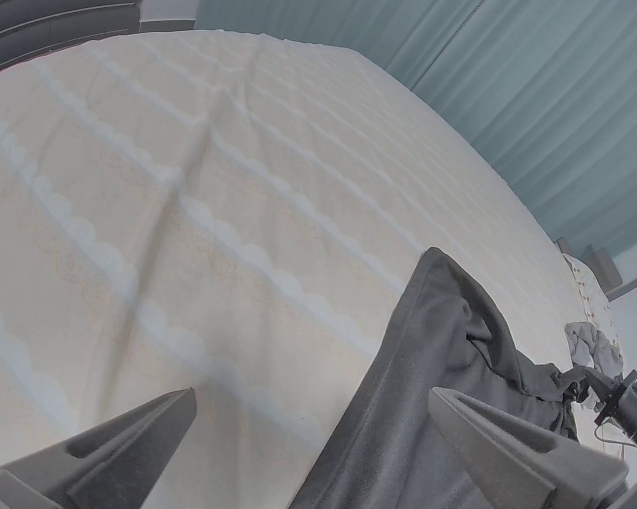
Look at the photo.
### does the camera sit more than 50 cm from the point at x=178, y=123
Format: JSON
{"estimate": false}

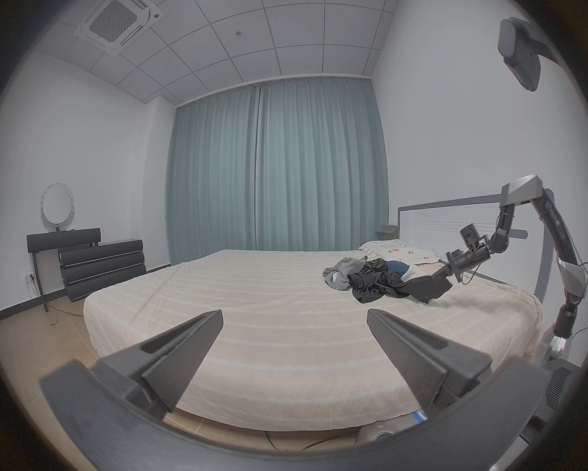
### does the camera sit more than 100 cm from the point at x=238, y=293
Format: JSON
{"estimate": false}

